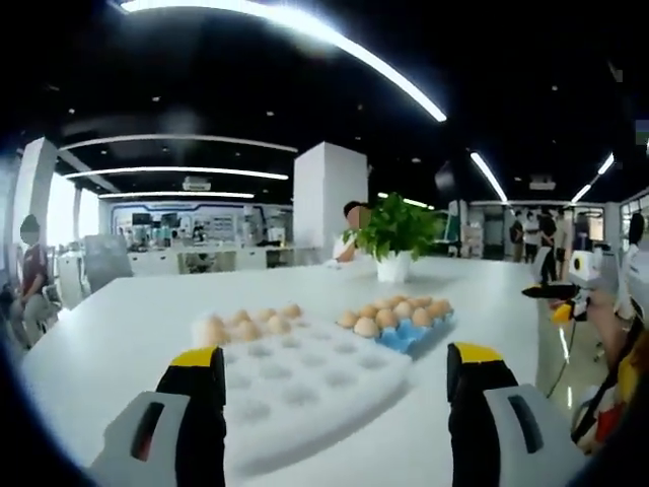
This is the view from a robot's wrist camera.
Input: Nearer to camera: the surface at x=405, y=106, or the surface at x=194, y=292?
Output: surface at x=194, y=292
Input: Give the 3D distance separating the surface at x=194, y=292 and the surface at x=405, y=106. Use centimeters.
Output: 331.2
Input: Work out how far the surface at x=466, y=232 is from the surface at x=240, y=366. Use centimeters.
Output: 739.1
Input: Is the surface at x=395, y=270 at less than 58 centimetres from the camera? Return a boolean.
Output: false
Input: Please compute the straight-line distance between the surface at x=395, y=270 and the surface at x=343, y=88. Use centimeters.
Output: 258.4
